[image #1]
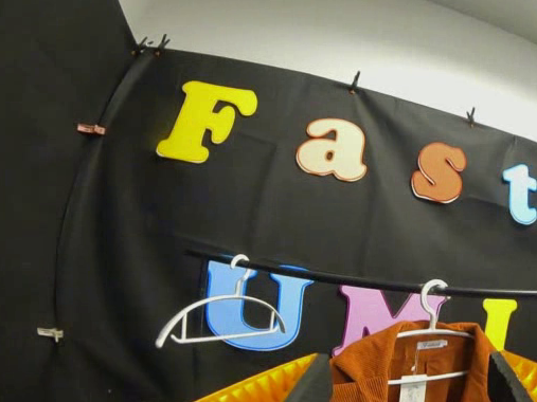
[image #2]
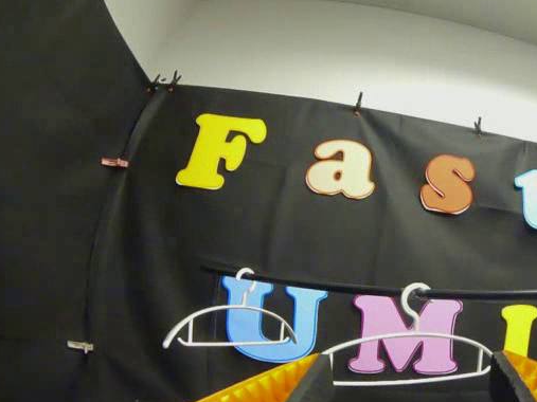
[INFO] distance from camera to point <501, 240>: 92.9 centimeters.
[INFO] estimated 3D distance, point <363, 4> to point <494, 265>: 231.8 centimeters.
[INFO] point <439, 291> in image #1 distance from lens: 44.6 centimeters.
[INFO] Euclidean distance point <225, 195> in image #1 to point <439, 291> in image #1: 72.8 centimeters.
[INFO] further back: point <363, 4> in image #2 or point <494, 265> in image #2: Point <363, 4> in image #2.
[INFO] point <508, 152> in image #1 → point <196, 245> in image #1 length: 121.6 centimeters.
